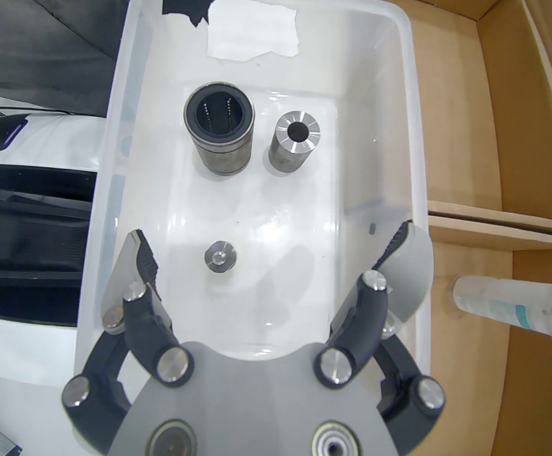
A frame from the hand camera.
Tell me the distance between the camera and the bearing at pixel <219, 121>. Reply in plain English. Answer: Measured from the camera, the bearing at pixel <219, 121> is 19.1 cm away.
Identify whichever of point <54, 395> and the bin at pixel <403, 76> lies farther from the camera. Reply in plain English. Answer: Given point <54, 395> and the bin at pixel <403, 76>, the farther one from the lens is point <54, 395>.
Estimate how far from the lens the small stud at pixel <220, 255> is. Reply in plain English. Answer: The camera sees the small stud at pixel <220, 255> at a depth of 16.5 cm.
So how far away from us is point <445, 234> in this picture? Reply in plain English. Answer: Point <445, 234> is at a depth of 19.9 cm.
